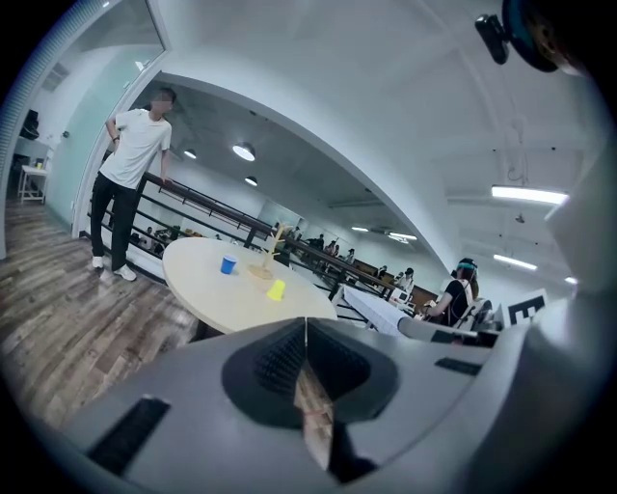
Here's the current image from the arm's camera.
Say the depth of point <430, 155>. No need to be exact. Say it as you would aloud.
Two hundred centimetres.
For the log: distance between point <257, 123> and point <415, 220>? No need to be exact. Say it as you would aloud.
Four hundred thirty-five centimetres.
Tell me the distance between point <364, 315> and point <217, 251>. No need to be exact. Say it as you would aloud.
One hundred thirty-one centimetres.
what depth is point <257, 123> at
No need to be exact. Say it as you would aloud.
Three hundred six centimetres.
